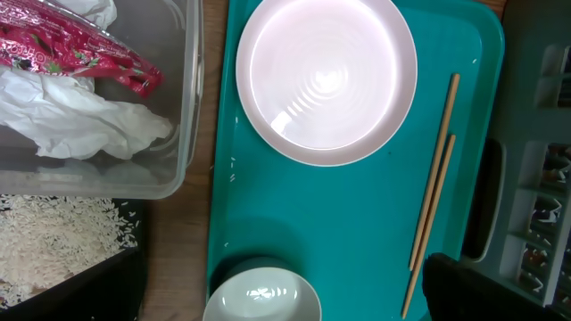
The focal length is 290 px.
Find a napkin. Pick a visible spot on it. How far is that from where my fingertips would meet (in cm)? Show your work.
Where the fingertips would meet: pixel (283, 264), depth: about 9.5 cm
Napkin: pixel (81, 120), depth: about 24.2 cm
Ahead = object depth - fingertip depth = 24.2 - 9.5 = 14.7 cm
Right of the fingertips: about -17.2 cm
Down from the fingertips: about -6.8 cm
Total distance = sqrt(ahead^2 + right^2 + down^2) = sqrt(14.7^2 + (-17.2)^2 + (-6.8)^2) = 23.6 cm
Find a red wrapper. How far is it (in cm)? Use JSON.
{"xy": [81, 48], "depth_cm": 21.5}
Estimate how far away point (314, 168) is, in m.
0.322
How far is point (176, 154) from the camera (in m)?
0.289
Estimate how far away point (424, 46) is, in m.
0.320
